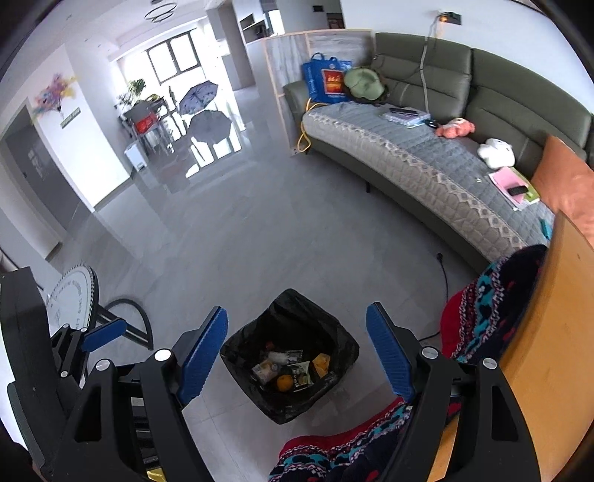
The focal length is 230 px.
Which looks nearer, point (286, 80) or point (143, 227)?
point (286, 80)

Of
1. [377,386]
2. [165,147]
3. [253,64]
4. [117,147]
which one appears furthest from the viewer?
[165,147]

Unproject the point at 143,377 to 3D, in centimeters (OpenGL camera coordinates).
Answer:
(-5.3, -4.4, -5.5)

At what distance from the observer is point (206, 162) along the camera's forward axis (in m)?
2.063

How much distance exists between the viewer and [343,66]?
1141 mm

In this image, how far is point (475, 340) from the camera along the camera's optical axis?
0.407 meters

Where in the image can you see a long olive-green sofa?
(463,85)

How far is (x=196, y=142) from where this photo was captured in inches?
100.28

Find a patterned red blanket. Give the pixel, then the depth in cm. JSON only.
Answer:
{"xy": [478, 315], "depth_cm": 45.5}

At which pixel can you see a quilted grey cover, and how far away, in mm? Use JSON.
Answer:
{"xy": [408, 155], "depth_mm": 787}

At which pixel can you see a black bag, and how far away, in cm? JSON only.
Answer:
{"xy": [290, 355], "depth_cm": 78.9}

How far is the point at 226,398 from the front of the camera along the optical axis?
2.436 feet

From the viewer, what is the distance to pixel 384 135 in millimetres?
899

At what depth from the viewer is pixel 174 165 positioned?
7.288 feet

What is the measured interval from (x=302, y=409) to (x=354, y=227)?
0.904m

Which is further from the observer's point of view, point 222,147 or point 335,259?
point 222,147

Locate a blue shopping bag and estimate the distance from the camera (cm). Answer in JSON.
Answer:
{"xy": [322, 84], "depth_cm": 118.3}

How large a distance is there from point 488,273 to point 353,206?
0.884m

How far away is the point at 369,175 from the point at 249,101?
3.313 meters

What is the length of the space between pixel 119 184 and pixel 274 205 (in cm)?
247.4

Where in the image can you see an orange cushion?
(568,185)

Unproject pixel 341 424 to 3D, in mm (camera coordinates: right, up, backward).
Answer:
(158, -626, -629)

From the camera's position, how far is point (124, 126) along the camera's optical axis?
2.270 m
